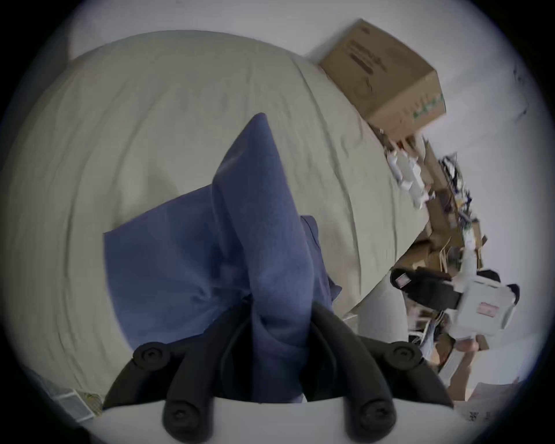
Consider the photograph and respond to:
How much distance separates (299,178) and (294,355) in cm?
25.9

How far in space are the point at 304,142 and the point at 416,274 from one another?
32.3 cm

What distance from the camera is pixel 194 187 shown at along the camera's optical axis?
0.620 feet

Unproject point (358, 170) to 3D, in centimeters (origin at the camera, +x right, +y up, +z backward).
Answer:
(21.9, 14.2, -39.7)

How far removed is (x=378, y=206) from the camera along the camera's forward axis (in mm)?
393

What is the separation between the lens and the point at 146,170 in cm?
16.2

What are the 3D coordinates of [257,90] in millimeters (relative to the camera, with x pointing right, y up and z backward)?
(-47, 315, -309)

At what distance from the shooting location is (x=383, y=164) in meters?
0.533

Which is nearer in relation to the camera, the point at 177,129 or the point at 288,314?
the point at 288,314

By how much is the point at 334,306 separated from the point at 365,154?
0.474m

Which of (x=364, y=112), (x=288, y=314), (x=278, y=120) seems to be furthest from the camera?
(x=364, y=112)

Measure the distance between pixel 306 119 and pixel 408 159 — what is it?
2.189ft

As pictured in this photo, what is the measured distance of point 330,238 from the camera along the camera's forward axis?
0.271 meters

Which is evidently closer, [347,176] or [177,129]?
[177,129]

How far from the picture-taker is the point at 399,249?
401mm

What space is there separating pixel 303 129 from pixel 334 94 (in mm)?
472

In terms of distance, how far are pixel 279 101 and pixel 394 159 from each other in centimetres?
56.0

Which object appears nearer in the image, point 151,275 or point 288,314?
point 288,314

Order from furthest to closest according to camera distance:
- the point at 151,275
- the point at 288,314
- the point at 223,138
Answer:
1. the point at 223,138
2. the point at 151,275
3. the point at 288,314

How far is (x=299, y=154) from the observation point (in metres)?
0.297

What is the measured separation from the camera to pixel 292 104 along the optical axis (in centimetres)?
35.1

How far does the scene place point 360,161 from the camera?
1.390ft

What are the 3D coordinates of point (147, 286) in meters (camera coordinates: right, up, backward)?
(-0.133, -0.065, -0.126)
